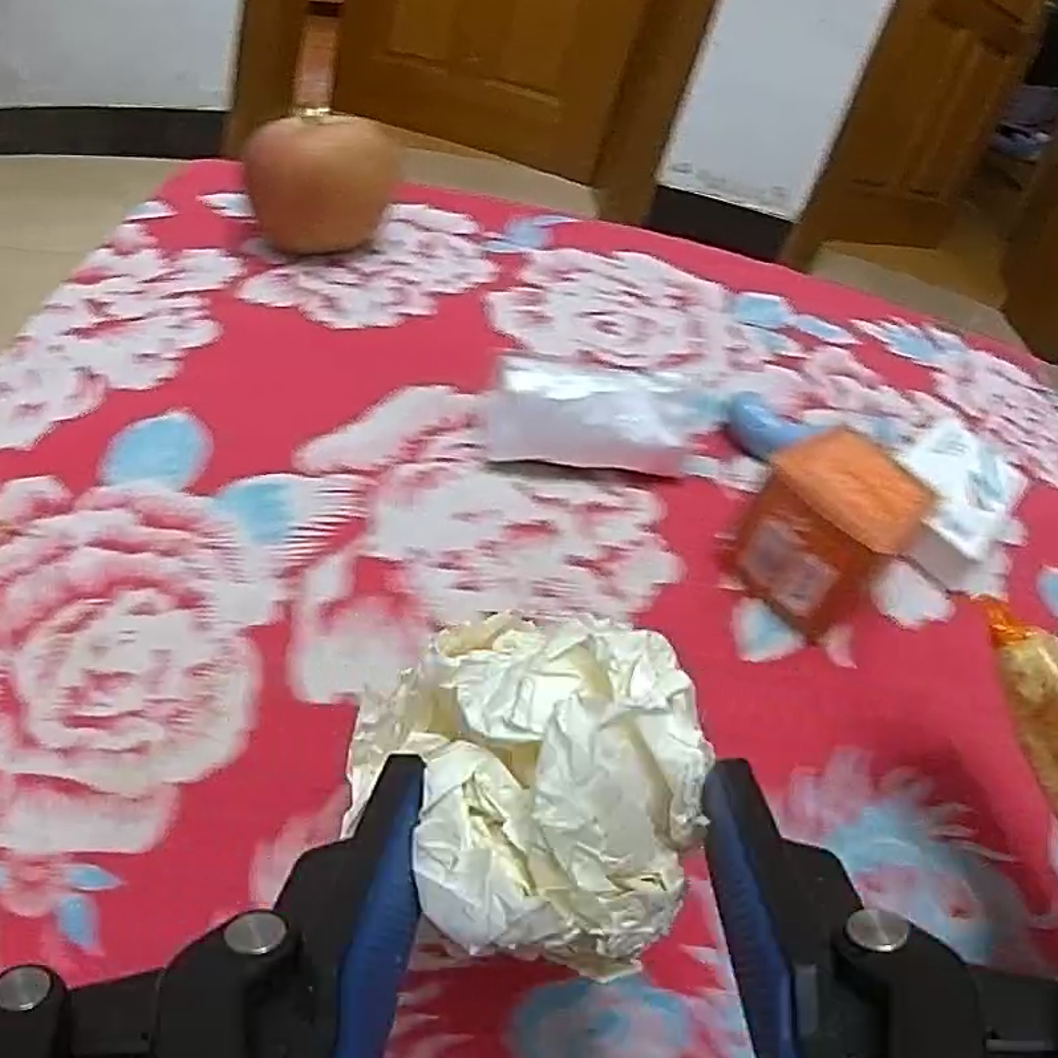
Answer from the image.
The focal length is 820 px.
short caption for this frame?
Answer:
Gripper at crumpled paper on floral tablecloth
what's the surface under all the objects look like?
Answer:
It's a table covered with a red cloth with a white and blue floral print.
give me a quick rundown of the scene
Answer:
A two-finger gripper is at a ball of crumpled off-white paper over a floral-covered table. Further back are a round apple-like fruit, a shiny white packet, an orange box-like item, a small white box and a blue item, with part of an orange-tipped packet at the right edge. Wooden doors and white walls are in the background.
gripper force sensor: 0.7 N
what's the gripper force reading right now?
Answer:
0.7 N
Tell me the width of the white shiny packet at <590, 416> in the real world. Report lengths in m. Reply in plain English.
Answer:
The white shiny packet at <590, 416>: about 0.032 meters.
